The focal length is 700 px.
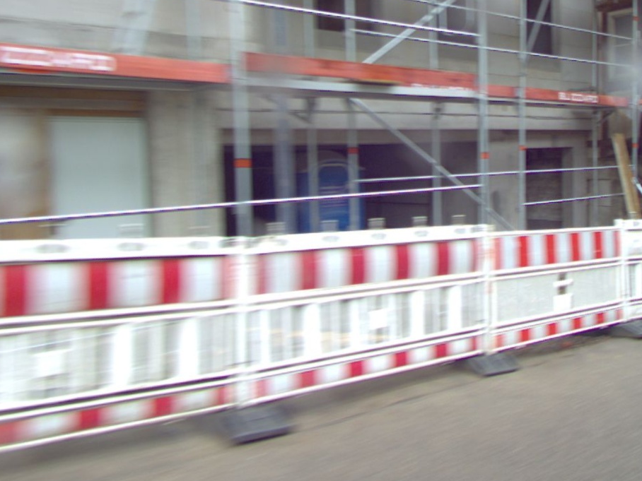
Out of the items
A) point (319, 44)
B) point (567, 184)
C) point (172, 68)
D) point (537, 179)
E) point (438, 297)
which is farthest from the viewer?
point (537, 179)

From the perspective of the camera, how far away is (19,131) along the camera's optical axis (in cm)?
665

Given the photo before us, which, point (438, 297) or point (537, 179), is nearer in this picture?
point (438, 297)

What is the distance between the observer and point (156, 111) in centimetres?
718

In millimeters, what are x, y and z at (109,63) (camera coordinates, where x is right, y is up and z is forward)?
(-1505, 1226, 5035)

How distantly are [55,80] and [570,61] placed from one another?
9541mm

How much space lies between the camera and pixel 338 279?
4609mm

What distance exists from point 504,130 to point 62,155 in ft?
23.8

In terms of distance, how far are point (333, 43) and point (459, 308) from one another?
3.67 meters

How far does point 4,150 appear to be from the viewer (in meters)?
6.55

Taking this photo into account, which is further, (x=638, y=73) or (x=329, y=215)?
(x=638, y=73)

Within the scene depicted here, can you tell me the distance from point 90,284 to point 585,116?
11037 millimetres

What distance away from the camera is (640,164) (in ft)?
40.1

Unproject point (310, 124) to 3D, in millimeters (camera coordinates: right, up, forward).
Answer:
(-127, 1398, 8705)

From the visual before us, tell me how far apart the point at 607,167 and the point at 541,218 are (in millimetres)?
1770

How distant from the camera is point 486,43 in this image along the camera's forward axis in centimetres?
872

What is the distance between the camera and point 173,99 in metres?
7.25

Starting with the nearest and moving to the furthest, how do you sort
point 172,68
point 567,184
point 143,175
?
point 172,68 → point 143,175 → point 567,184

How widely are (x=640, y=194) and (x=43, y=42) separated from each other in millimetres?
9157

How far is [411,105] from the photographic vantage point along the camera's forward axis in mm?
9819

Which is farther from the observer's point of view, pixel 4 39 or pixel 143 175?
pixel 143 175

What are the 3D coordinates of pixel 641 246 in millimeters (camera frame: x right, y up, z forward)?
(3271, -61, 7006)

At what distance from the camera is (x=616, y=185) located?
12700mm
